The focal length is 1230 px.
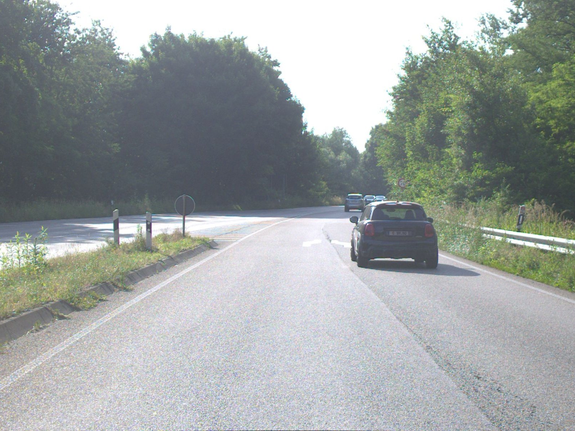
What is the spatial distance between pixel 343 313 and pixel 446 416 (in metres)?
7.78

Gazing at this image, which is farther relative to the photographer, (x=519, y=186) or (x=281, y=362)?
(x=519, y=186)

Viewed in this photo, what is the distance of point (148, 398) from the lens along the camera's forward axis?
944 cm

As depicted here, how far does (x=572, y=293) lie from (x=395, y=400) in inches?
474

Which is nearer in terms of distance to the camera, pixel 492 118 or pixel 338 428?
pixel 338 428

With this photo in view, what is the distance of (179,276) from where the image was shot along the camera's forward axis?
76.3 ft

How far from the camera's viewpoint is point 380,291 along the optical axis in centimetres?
2036

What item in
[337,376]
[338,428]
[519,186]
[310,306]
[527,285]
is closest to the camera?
[338,428]

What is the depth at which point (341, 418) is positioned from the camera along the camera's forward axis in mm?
8514

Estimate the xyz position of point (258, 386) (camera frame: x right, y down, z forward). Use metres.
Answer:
(-0.24, 1.39, 10.07)

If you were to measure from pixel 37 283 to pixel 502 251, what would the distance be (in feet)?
47.9

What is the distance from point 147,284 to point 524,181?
31133 mm

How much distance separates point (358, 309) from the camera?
56.6 feet

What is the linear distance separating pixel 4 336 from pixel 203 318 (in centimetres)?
359

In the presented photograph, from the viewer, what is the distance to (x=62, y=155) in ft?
250

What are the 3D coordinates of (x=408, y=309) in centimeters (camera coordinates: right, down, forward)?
(171, 131, 1737)

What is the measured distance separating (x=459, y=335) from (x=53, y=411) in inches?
256

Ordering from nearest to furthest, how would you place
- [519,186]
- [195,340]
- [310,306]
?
[195,340] < [310,306] < [519,186]

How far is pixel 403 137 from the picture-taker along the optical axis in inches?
2966

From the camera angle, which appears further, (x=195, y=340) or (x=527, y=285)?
(x=527, y=285)

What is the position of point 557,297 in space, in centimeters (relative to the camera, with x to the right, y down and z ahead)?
(437, 132, 1995)

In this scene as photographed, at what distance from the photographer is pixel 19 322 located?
43.3 ft

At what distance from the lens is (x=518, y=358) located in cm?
1223
